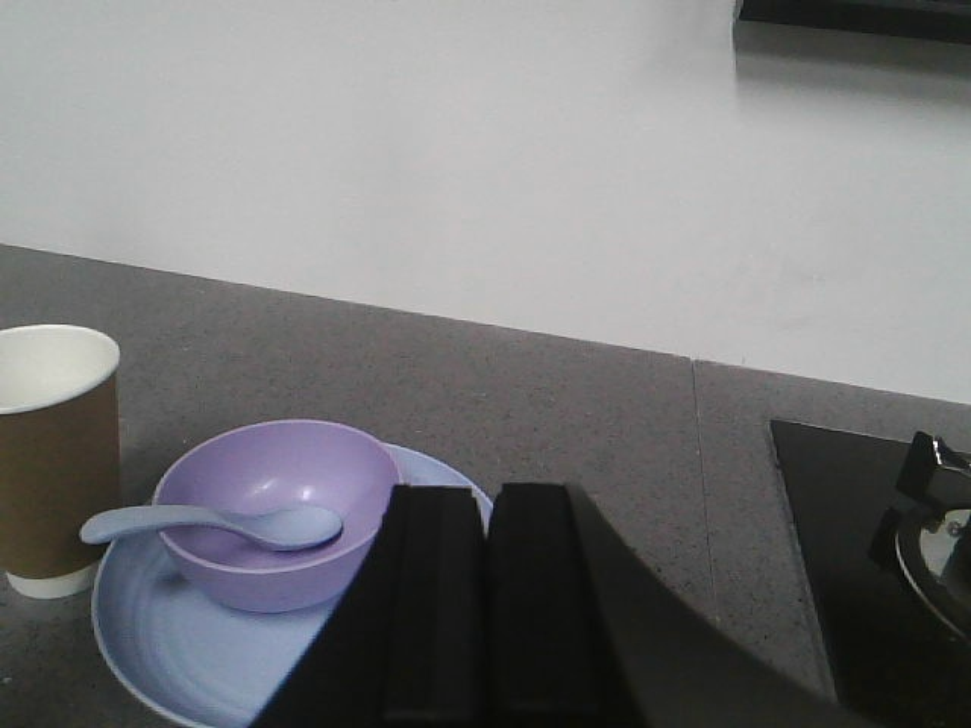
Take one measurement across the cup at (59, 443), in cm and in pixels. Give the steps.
Physical span ≈ 14.8 cm
Opposite edges: (59, 325), (59, 596)
Span in pixels = 596 − 325 = 271 px
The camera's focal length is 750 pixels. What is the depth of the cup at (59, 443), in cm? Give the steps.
Depth = focal length × physical span / span in pixels = 750 × 14.8 / 271 = 41.0 cm
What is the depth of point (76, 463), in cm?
38.2
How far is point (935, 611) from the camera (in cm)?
44.7
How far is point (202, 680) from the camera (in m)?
0.37
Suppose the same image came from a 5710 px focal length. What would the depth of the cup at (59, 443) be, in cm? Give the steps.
Depth = focal length × physical span / span in pixels = 5710 × 14.8 / 271 = 311.8 cm
